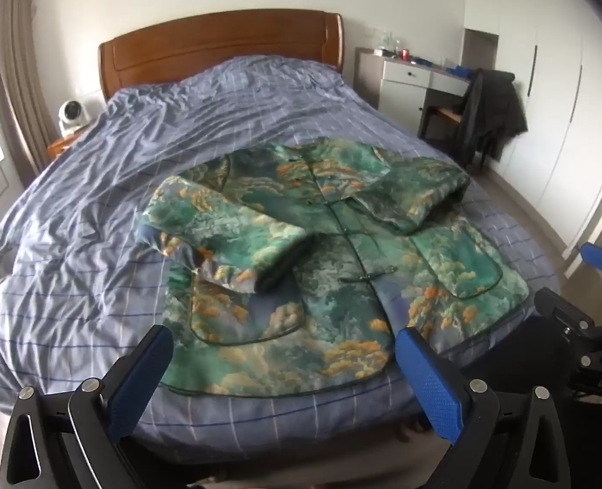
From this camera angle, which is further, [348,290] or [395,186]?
[395,186]

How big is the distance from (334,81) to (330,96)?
0.668 feet

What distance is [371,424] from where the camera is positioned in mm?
272

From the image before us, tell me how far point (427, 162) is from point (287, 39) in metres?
1.603

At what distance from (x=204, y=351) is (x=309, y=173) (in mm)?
425

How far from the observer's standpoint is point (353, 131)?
0.840 meters

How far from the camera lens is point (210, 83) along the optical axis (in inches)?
51.11

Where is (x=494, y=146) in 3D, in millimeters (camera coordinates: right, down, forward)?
(1632, -825, 1677)

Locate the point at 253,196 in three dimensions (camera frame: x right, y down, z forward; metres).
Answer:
(-0.087, -0.089, 0.485)

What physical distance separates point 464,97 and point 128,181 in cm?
219.6

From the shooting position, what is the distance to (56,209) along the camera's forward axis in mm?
467

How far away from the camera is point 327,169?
0.581m

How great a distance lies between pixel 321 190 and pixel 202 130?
557 mm

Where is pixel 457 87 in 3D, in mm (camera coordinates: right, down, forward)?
(1278, -1270, 1589)

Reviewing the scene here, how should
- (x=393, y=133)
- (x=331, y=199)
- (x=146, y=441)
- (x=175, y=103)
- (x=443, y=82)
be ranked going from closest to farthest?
(x=146, y=441)
(x=331, y=199)
(x=393, y=133)
(x=175, y=103)
(x=443, y=82)

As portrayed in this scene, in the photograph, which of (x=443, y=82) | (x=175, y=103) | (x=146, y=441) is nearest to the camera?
(x=146, y=441)

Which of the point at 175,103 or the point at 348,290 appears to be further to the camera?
the point at 175,103

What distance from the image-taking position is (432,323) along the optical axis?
298 millimetres

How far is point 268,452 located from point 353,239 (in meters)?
0.329

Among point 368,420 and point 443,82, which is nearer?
point 368,420

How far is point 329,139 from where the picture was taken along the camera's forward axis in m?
0.678

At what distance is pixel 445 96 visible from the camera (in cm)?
179.6

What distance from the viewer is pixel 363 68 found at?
1.719 metres
